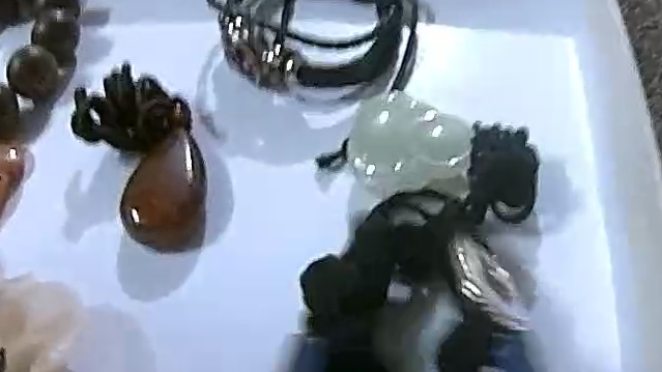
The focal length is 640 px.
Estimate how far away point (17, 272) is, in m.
0.156
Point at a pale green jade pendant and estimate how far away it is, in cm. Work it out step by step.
Pixel: (416, 139)
Edges: (349, 138), (468, 153)
Size in pixels = √((468 - 349)² + (153 - 138)²) = 120 px
Real size ≈ 3.4 cm
Depth = focal length · real size / size in pixels = 640 · 3.4 / 120 = 18.1 cm
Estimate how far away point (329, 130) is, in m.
0.186
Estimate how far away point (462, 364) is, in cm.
12.7
